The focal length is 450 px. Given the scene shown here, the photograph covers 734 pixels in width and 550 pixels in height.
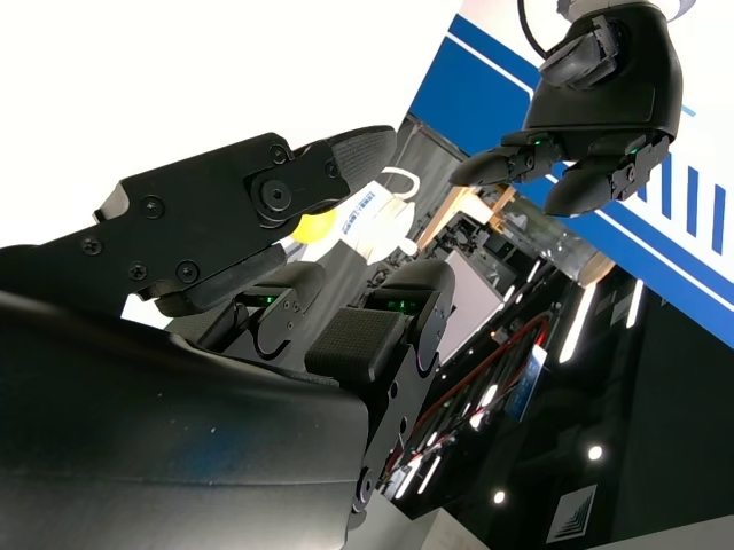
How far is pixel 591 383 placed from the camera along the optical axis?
3909mm

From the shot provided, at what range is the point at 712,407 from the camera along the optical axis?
2.865 meters

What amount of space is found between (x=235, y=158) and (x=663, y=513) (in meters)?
3.337

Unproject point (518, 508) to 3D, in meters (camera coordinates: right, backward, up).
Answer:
(1.151, -3.468, -1.783)

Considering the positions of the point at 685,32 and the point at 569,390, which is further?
the point at 569,390

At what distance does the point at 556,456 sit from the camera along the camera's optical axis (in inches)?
140.86

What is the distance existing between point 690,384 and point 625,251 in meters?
2.722

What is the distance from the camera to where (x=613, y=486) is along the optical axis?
9.768 ft

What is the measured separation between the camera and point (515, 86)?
1049mm

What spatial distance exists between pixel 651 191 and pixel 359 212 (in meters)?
0.798

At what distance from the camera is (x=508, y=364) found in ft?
16.828

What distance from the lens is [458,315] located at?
5.375ft

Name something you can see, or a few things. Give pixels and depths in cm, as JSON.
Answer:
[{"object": "cup", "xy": [377, 212], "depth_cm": 50.9}]

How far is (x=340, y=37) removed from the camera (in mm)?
389

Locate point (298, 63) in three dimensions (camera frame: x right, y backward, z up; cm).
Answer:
(-5.8, -36.5, 17.4)

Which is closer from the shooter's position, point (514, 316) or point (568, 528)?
point (568, 528)

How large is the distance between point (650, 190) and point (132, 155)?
1045mm

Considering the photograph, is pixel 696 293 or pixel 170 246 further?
pixel 696 293
